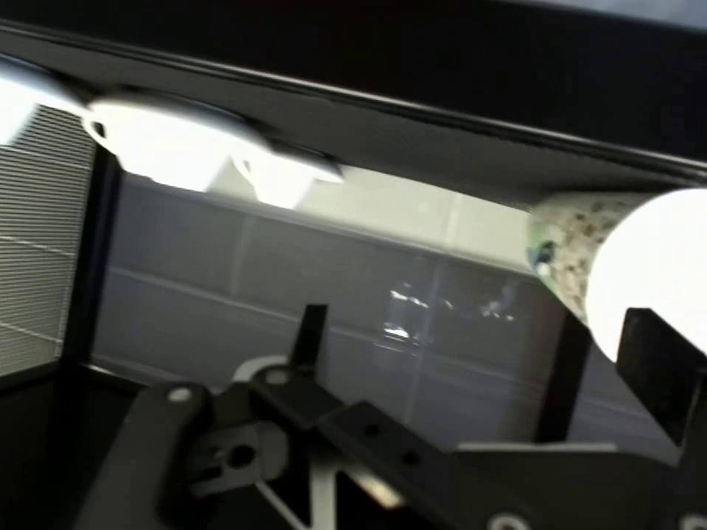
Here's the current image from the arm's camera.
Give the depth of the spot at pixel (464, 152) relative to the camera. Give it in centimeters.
27.7 cm.
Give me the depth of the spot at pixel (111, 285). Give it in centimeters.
62.3 cm.
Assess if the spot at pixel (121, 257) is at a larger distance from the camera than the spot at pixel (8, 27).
Yes.
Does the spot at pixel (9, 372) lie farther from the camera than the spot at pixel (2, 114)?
Yes.
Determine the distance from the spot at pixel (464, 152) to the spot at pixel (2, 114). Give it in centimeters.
30.6 cm.
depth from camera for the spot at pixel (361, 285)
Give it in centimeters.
56.6 cm.
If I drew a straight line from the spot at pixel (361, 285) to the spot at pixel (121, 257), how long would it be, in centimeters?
27.6 cm.
